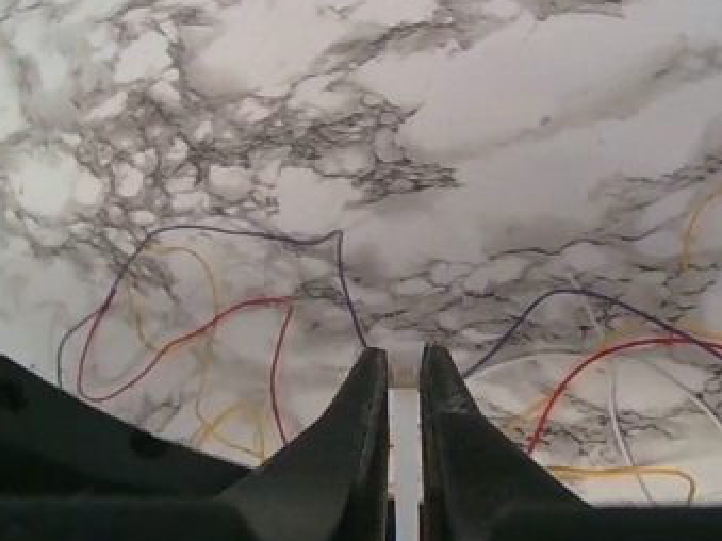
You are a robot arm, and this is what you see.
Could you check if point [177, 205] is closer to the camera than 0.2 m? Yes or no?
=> no
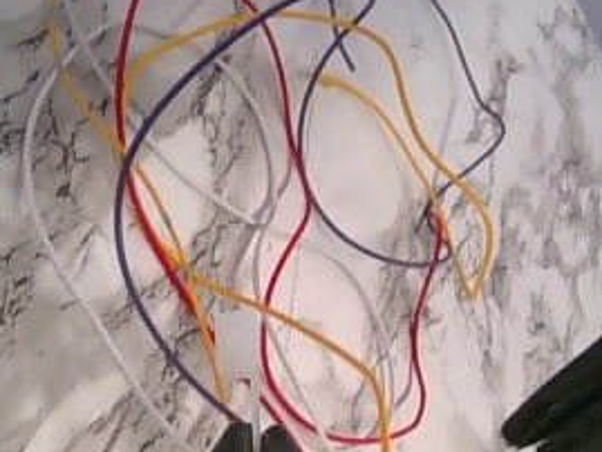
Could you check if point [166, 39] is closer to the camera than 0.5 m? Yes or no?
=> yes
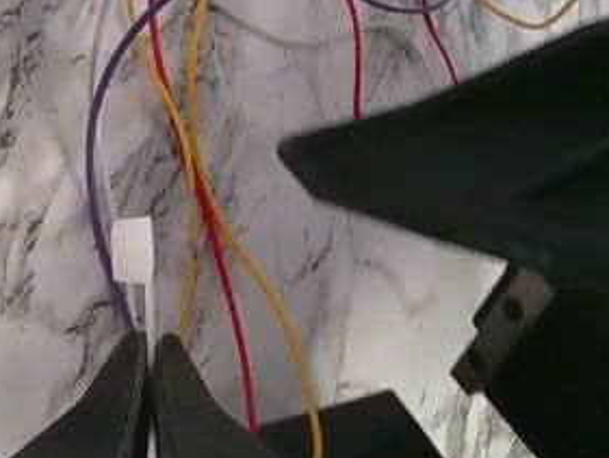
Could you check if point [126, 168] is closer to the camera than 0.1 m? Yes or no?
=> no
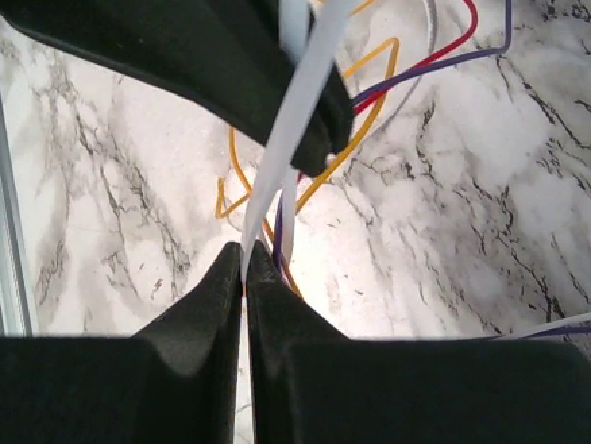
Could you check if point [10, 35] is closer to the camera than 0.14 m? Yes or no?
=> no
